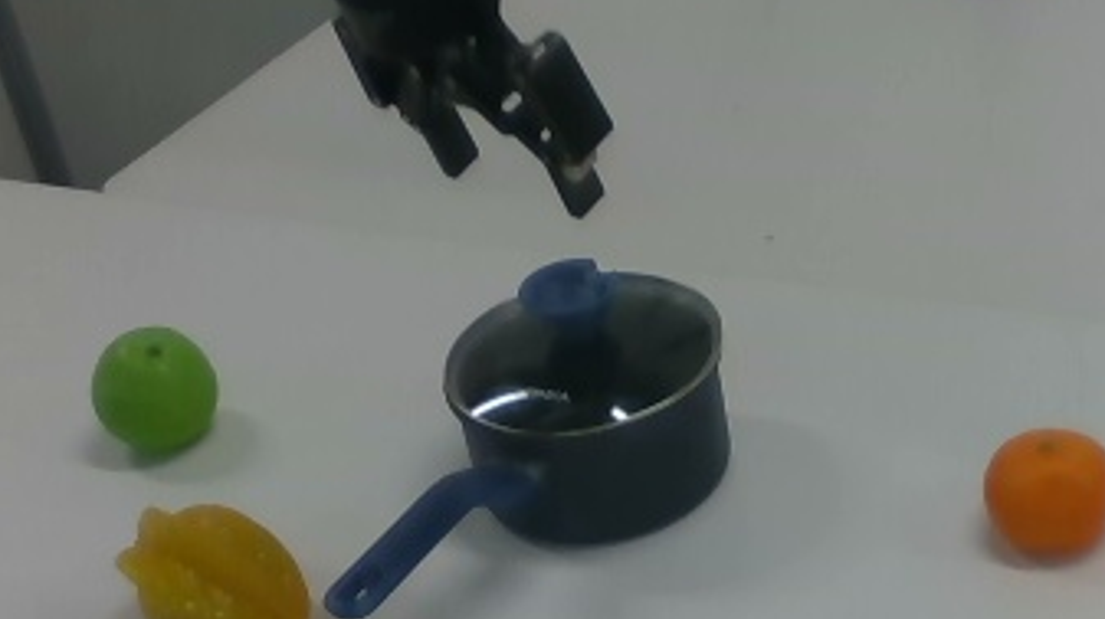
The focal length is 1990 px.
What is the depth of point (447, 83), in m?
0.940
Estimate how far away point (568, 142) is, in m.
0.927
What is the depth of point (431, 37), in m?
0.905
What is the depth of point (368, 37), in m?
0.913
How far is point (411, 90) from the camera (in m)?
0.975
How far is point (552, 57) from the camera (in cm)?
91.0
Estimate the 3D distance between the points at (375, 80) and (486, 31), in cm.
11.0
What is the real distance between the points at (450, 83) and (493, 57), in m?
0.029
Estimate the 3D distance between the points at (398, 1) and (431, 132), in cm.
13.4
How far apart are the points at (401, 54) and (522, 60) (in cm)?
5.7
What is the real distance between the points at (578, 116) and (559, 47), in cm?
5.1
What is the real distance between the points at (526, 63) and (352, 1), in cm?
8.3
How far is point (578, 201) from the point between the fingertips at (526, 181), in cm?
5.0
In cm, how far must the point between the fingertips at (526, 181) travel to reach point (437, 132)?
5.3
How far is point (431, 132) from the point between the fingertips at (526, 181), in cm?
5.5
